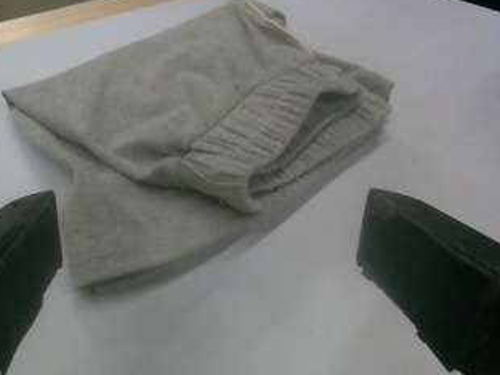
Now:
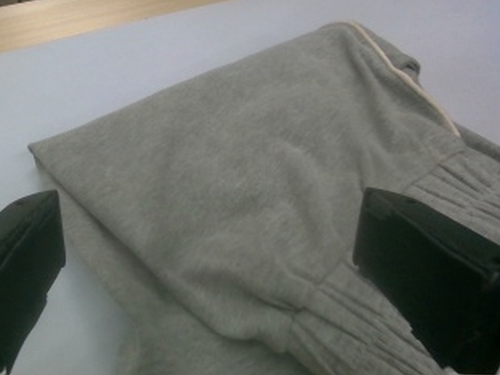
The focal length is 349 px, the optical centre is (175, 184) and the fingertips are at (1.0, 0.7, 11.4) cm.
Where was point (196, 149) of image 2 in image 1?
[124, 84]
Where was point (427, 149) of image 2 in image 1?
[285, 62]
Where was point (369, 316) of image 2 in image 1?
[230, 146]
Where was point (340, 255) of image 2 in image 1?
[216, 121]
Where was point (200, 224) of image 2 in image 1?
[126, 125]
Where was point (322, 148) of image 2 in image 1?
[214, 70]
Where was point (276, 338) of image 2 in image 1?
[170, 169]
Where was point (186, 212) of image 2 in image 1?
[116, 119]
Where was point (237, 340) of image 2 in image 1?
[151, 184]
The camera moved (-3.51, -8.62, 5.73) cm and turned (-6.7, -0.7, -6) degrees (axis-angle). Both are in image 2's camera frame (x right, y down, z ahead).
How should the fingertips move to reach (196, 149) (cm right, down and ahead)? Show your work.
Match in image 1: (124, 84)
Lens distortion: small
Without the rotation = (124, 84) rotated by (6.7, 0.7, 6) degrees = (140, 34)
Shift in y = 34 - 149 = -115 px
Pixels from centre = 34 - 184 = -150 px
Depth = (focal length * move down - pixels from centre * move ahead) / shift = (349 * (-8.62) - (-150) * 5.73) / (-115) = (-3008.38 - (-859.5)) / (-115) = -2148.88 / (-115) = 18.7 cm
Right of the camera = (x - centre x) * depth / focal length = (196 - 175) * 18.7 / 349 = 1.1 cm
Down from the camera = (y - centre y) * depth / focal length = (149 - 184) * 18.7 / 349 = -1.9 cm
From the fingertips = (right, down, depth) - fingertips = (1.1, -1.9, 18.7) - (1.0, 0.7, 11.4) = (0.1, -2.6, 7.3) cm
Is that point where the fingertips would close? no
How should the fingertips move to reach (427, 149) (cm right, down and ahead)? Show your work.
Match in image 1: (285, 62)
Lens distortion: small
Without the rotation = (285, 62) rotated by (6.7, 0.7, 6) degrees = (310, 27)
Shift in y = 27 - 149 = -122 px
Pixels from centre = 27 - 184 = -157 px
Depth = (focal length * move down - pixels from centre * move ahead) / shift = (349 * (-8.62) - (-157) * 5.73) / (-122) = (-3008.38 - (-899.61)) / (-122) = -2108.77 / (-122) = 17.3 cm
Right of the camera = (x - centre x) * depth / focal length = (427 - 175) * 17.3 / 349 = 12.5 cm
Down from the camera = (y - centre y) * depth / focal length = (149 - 184) * 17.3 / 349 = -1.7 cm
From the fingertips = (right, down, depth) - fingertips = (12.5, -1.7, 17.3) - (1.0, 0.7, 11.4) = (11.5, -2.4, 5.9) cm
Is that point where the fingertips would close? no
